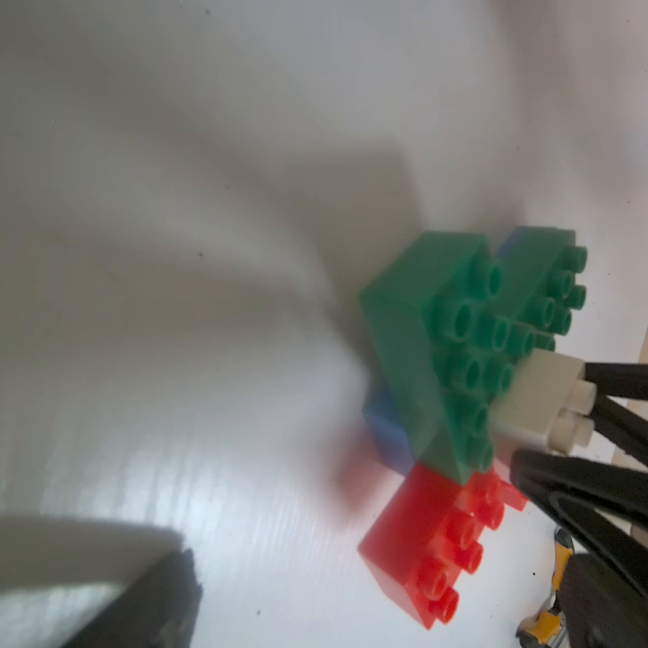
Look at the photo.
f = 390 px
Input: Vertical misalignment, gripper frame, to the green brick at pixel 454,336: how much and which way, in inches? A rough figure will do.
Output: 2 inches up
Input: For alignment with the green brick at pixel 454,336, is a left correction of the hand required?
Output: no
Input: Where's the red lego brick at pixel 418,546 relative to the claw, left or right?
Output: right
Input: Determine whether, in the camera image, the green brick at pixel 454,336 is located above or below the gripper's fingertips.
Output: above
